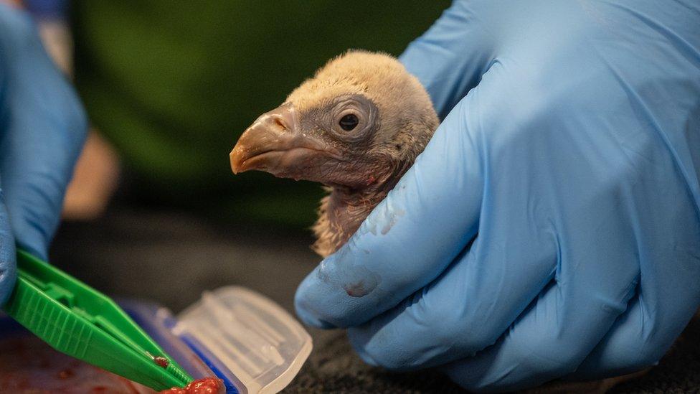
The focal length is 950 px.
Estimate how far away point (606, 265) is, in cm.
23.5
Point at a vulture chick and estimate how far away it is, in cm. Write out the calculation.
Location: (343, 138)
Endpoints: (234, 173), (415, 78)
Size in pixels = √((415 - 234)² + (173 - 78)²) = 204 px
True size ≈ 5.5 cm
Distance = focal length × true size / size in pixels = 950 × 5.5 / 204 = 25.6 cm
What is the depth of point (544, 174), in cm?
23.6
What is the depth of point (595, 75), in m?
0.24
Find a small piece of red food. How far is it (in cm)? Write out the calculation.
Location: (199, 387)
Endpoints: (161, 392), (223, 384)
Size in pixels = √((223 - 161)² + (392 - 384)²) = 63 px
True size ≈ 1.6 cm
Distance = focal length × true size / size in pixels = 950 × 1.6 / 63 = 24.1 cm
